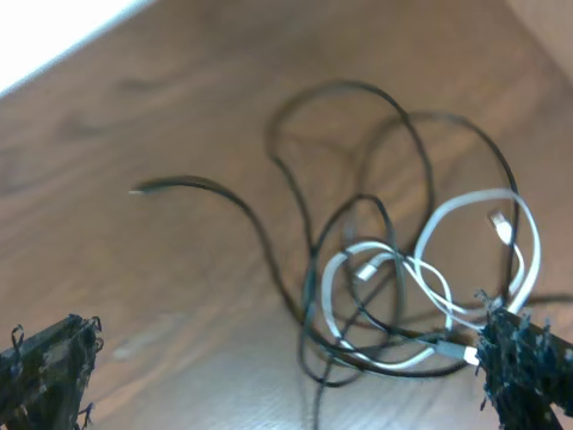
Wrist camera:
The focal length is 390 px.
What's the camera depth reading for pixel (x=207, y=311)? 38.4 cm
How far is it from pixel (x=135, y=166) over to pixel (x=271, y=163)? 14.3 cm
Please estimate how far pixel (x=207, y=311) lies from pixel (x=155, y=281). 6.0 cm
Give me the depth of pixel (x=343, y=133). 40.3 cm
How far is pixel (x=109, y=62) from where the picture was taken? 41.5 cm
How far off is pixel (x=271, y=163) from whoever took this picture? 40.1 cm
